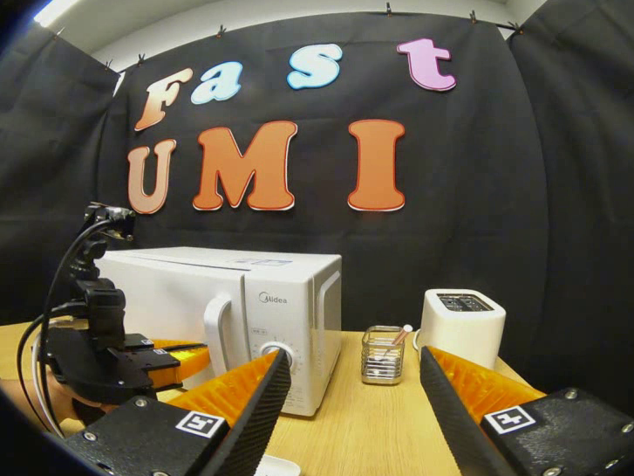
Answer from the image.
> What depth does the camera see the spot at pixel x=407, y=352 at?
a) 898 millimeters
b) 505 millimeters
b
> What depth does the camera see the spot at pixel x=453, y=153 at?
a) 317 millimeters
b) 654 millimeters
b
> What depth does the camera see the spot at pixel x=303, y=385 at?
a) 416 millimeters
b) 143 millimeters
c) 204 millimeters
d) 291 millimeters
d
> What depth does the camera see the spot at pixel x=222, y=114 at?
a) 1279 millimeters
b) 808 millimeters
b
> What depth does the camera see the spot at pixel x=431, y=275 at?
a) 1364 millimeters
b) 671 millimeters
b
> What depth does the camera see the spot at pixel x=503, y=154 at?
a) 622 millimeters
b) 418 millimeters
a
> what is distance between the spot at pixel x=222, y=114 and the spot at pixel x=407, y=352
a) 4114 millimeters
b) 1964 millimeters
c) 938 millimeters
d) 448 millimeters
c
